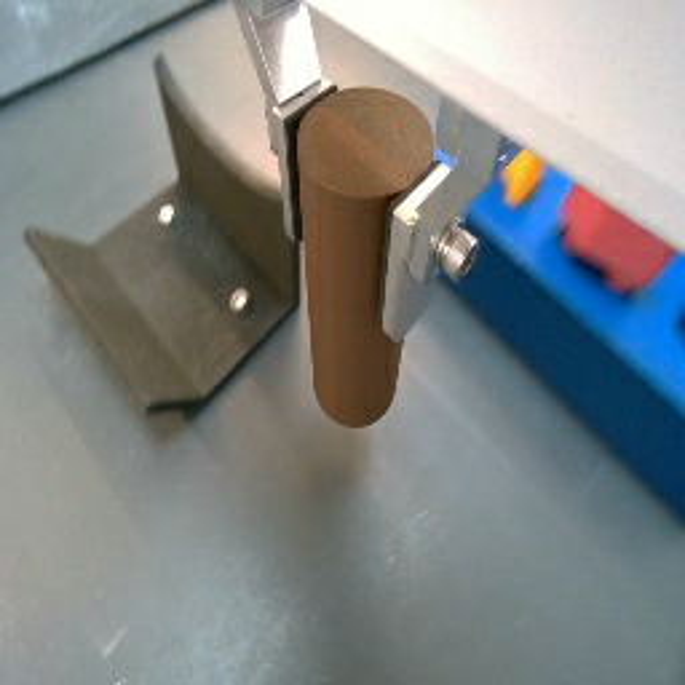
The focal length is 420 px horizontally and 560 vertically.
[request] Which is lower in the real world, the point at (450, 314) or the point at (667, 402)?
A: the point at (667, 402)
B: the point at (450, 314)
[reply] B
